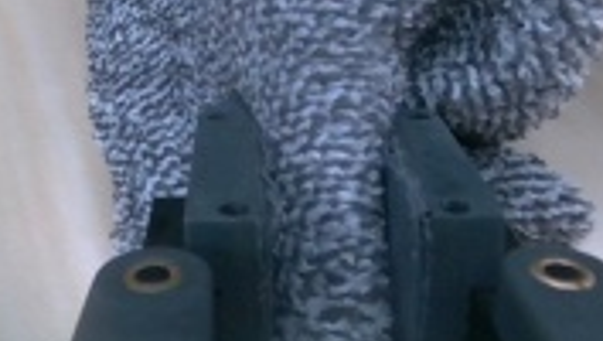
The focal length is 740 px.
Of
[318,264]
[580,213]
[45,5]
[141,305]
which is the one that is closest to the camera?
[141,305]

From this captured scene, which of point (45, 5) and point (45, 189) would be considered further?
point (45, 5)

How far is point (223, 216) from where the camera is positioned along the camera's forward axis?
0.237 feet

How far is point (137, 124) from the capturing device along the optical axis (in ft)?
0.39

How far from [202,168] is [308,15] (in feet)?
0.08

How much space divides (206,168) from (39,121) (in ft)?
0.46

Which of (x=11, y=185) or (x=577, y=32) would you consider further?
(x=11, y=185)

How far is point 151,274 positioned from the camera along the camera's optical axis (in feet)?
0.23

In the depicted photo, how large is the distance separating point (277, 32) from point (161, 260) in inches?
1.49

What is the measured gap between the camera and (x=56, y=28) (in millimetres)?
223

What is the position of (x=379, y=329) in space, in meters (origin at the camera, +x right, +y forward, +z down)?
(0.008, 0.083, 0.017)

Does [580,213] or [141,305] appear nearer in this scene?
[141,305]

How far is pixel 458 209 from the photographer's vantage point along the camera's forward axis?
0.08 meters

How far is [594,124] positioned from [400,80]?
0.10 metres

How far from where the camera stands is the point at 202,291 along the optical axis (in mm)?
65

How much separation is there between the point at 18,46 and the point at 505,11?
0.570 ft

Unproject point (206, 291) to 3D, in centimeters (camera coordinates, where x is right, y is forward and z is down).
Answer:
(-0.8, 6.5, 1.0)

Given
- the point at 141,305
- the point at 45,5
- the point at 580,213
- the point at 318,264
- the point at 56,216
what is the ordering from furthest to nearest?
1. the point at 45,5
2. the point at 56,216
3. the point at 580,213
4. the point at 318,264
5. the point at 141,305

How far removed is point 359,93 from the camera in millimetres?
90

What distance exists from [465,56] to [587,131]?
93 millimetres

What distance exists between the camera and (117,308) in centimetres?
6.3

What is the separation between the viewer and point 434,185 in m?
0.08

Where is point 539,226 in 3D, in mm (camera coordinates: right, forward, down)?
(31, 102, 7)
